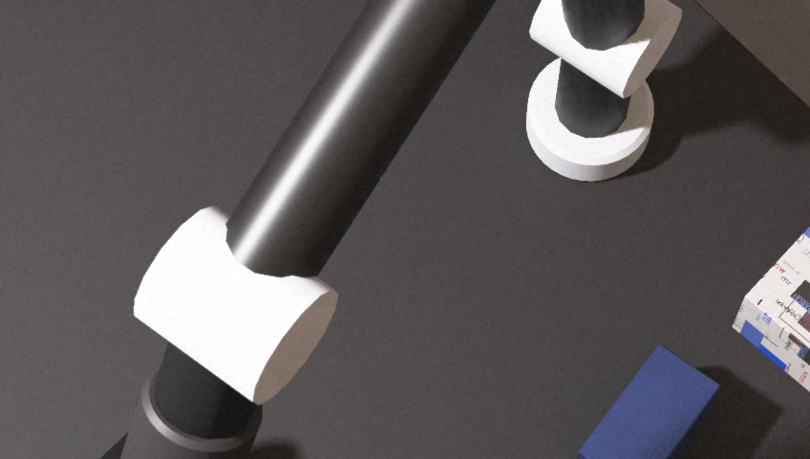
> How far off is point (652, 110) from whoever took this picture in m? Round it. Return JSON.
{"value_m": 1.4}
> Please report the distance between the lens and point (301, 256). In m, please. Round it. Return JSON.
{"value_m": 1.0}
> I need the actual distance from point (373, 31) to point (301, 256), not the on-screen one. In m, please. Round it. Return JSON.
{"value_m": 0.1}
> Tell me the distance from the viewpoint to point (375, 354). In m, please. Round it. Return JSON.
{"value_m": 1.4}
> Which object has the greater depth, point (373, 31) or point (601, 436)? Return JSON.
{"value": "point (601, 436)"}
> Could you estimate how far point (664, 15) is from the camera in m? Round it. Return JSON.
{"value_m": 1.3}
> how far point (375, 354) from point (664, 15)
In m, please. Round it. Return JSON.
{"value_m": 0.3}
